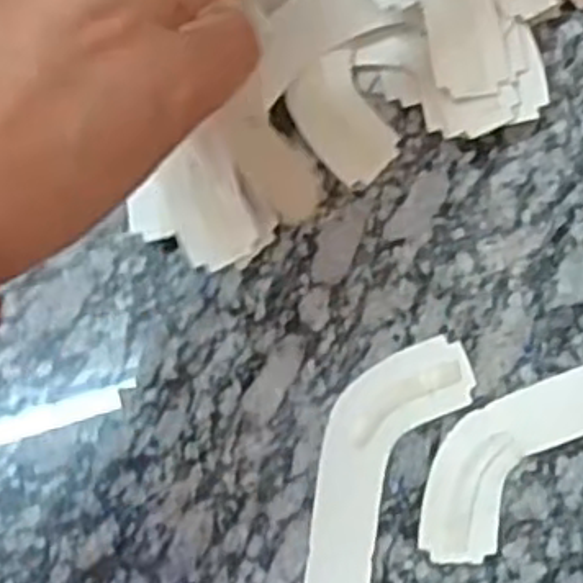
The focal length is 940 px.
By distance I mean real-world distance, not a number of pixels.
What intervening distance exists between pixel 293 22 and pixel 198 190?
0.077m

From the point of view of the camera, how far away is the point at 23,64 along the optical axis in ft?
0.840

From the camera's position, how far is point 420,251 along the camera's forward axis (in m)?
0.367

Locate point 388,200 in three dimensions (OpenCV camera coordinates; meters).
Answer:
(0.039, -0.035, 0.375)

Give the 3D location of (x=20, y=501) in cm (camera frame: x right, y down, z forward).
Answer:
(-10.1, 7.9, 36.0)

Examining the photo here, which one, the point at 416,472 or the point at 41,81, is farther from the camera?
the point at 416,472

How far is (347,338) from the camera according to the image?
36.1 cm

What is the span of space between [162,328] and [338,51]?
12.9cm

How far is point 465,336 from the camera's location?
0.353 metres

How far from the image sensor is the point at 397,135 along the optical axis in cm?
38.3

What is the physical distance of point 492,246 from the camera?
0.363m

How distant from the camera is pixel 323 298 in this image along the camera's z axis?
368mm

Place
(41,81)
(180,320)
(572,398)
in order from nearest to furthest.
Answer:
(41,81) → (572,398) → (180,320)

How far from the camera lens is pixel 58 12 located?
10.19 inches

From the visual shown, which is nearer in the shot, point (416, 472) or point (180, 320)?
point (416, 472)

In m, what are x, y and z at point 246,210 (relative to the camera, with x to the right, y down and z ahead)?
(-0.016, -0.030, 0.372)

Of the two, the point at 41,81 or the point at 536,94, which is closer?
the point at 41,81

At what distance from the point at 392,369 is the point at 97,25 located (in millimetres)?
156

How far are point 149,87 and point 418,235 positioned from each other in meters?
0.136

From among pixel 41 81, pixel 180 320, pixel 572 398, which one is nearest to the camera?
pixel 41 81

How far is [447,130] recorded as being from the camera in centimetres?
37.0

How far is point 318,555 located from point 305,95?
0.591 feet

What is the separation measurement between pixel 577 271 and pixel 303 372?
0.112 m
